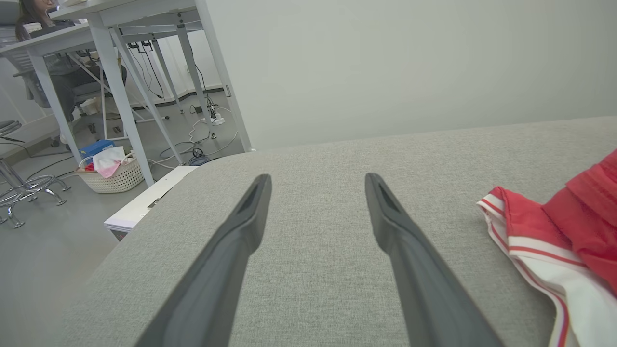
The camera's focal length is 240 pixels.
pixel (307,131) distance from viewpoint (centimeters): 73.6
nearest pick (pixel (50,197), pixel (547,306)): pixel (547,306)
pixel (66,163) camera range (centimeters): 184.0
pixel (307,220) depth (centimeters): 28.5
pixel (108,125) z-depth (centimeters): 223.5
estimated depth of pixel (505,326) (centimeters): 16.4
distance from pixel (66,163) to pixel (50,197) (centimeters): 59.4
